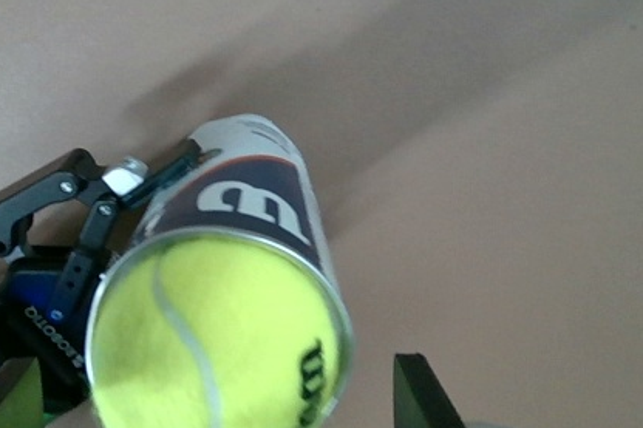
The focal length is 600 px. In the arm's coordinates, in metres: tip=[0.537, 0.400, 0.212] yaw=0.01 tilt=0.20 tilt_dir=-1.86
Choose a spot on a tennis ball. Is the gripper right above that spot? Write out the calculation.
Tennis ball: pixel (214, 342)
Spot straight below the gripper: (217, 365)
Offset right in the picture: about -0.001 m
Offset up in the picture: about 0.009 m
Picture right, in the arm's axes = (cos(yaw), sin(yaw)) = (cos(0.01), sin(0.01)) = (1.000, 0.010)
Picture up, in the arm's axes = (-sin(yaw), cos(yaw)) = (-0.010, 1.000)
Move = offset right * picture right + offset up * picture up = -0.001 * (1.000, 0.010) + 0.009 * (-0.010, 1.000) = (-0.001, 0.009) m
Goal = tip + move = (0.537, 0.400) + (-0.001, 0.009) = (0.536, 0.409) m
Distance to move = sqrt((-0.001)^2 + 0.009^2) = 0.009 m
Lined up (within 0.02 m)? 0.009 < 0.02, so yes
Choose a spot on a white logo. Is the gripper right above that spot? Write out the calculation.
White logo: pixel (251, 200)
Spot straight below the gripper: (217, 365)
Offset right in the picture: about 0.007 m
Offset up in the picture: about 0.032 m
Picture right, in the arm's axes = (cos(yaw), sin(yaw)) = (cos(0.01), sin(0.01)) = (1.000, 0.010)
Picture up, in the arm's axes = (-sin(yaw), cos(yaw)) = (-0.010, 1.000)
Move = offset right * picture right + offset up * picture up = 0.007 * (1.000, 0.010) + 0.032 * (-0.010, 1.000) = (0.007, 0.032) m
Goal = tip + move = (0.537, 0.400) + (0.007, 0.032) = (0.544, 0.432) m
Distance to move = sqrt(0.007^2 + 0.032^2) = 0.033 m
Lined up (within 0.02 m)? 0.033 >= 0.02, so no
